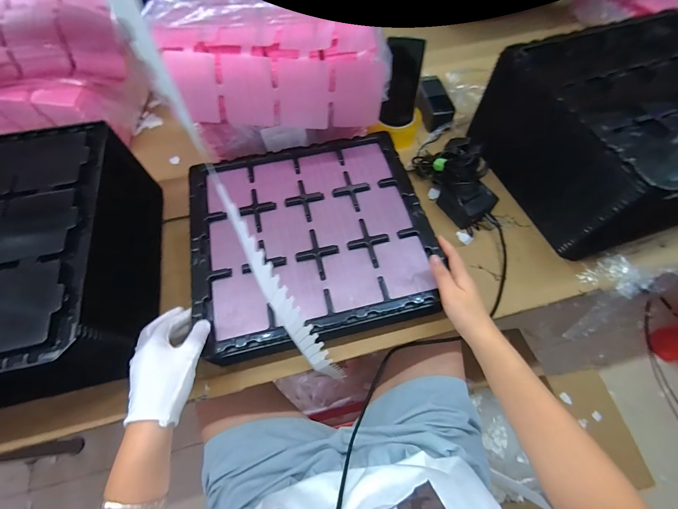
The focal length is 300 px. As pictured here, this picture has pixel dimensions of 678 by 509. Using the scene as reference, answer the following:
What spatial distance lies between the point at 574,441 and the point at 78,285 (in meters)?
0.555

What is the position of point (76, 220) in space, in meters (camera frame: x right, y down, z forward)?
(-0.327, -0.042, 0.375)

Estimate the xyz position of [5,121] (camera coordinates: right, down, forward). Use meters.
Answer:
(-0.656, -0.261, 0.595)

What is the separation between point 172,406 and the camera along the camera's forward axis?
1.040 ft

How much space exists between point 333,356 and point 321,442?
0.187m

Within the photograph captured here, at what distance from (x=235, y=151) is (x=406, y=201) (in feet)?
1.134

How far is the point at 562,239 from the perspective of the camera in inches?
20.29

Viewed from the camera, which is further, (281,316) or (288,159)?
(288,159)

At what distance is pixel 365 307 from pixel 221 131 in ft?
1.359

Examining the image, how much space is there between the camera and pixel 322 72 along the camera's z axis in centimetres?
44.1

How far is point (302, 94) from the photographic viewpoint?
46.0cm

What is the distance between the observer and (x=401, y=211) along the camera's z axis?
49.8 centimetres

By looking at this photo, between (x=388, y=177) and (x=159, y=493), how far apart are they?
51.6cm

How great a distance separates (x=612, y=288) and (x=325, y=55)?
57.3 cm

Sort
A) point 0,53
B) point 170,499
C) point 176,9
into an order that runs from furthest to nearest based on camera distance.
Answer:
point 170,499, point 0,53, point 176,9

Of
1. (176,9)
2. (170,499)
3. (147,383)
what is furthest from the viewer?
(170,499)

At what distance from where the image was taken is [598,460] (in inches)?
11.91

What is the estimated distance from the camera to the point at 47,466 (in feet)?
3.515

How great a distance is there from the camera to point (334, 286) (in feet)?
1.445

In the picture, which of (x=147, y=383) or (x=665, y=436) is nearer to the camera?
(x=147, y=383)

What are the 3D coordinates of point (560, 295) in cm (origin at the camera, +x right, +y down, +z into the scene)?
(36.1, 6.6, 49.2)

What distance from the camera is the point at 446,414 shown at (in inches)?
19.10

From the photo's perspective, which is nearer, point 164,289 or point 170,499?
point 164,289
